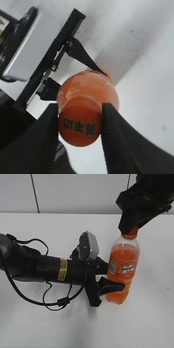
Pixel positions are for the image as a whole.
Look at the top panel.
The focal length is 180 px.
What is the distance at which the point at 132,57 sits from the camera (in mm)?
341

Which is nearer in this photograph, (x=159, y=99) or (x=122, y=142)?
(x=122, y=142)

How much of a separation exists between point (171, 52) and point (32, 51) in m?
0.267

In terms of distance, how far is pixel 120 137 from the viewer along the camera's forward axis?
0.263ft

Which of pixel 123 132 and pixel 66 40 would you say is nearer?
pixel 123 132

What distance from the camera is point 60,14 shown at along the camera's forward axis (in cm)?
34.4

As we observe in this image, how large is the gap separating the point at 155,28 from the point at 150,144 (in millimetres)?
302

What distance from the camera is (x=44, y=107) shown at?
376 millimetres

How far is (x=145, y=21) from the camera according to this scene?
32.8 cm

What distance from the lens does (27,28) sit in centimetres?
15.7

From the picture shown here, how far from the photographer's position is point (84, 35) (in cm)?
34.6

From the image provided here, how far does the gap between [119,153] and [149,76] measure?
0.961ft

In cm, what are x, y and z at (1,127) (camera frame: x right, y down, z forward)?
(-24.2, 11.5, 50.8)

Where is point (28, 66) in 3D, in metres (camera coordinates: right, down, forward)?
(-0.056, -0.020, 0.167)

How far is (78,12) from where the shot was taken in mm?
239

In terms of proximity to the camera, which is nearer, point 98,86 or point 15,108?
point 98,86

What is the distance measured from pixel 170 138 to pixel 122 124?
0.310m
